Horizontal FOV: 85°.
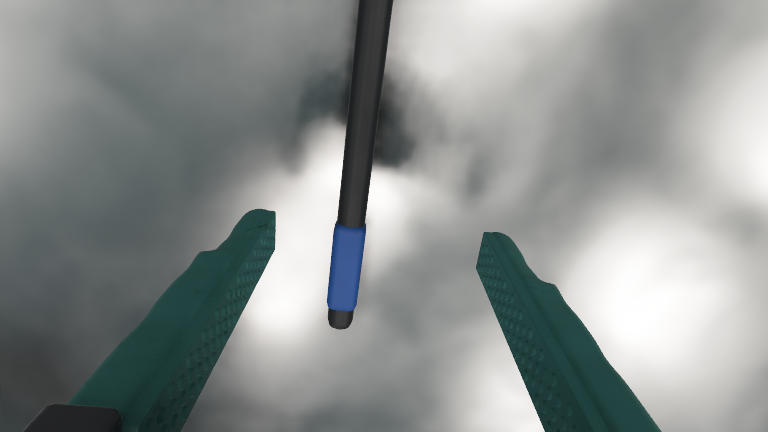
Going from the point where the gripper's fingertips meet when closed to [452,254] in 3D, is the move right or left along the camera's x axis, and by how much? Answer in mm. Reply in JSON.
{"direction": "right", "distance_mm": 39}

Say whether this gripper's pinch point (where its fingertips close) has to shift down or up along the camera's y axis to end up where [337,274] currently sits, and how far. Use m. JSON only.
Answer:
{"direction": "down", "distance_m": 0.020}

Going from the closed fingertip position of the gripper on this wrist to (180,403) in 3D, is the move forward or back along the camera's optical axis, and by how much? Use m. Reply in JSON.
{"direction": "back", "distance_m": 0.081}

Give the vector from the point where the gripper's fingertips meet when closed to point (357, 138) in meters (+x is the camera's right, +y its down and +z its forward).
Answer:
(-0.010, -0.044, 0.022)

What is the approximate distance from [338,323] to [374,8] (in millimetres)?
155

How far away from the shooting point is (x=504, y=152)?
0.678 feet

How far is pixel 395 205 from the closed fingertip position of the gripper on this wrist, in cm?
5.2

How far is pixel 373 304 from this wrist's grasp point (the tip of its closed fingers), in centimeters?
8.3

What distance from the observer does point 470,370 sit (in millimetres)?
259

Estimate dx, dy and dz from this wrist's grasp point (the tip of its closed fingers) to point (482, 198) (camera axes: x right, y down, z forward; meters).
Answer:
(0.052, -0.019, 0.048)

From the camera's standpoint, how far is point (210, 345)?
10.2 cm

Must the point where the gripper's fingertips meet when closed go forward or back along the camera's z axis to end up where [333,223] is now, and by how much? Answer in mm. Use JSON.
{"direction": "forward", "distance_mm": 53}

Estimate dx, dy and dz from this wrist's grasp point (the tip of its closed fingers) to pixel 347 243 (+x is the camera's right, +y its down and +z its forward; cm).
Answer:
(-1.6, 0.4, 4.0)

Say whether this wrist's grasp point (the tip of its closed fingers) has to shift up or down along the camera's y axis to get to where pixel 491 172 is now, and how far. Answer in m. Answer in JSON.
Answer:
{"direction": "up", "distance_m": 0.031}

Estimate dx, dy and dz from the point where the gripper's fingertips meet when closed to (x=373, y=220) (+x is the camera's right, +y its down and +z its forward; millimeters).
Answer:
(-3, -7, 52)

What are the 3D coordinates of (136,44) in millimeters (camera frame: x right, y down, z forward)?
(-110, -76, 187)

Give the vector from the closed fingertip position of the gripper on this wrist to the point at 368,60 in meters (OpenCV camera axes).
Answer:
(-0.004, -0.075, 0.009)

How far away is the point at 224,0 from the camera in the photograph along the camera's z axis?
18.1 centimetres
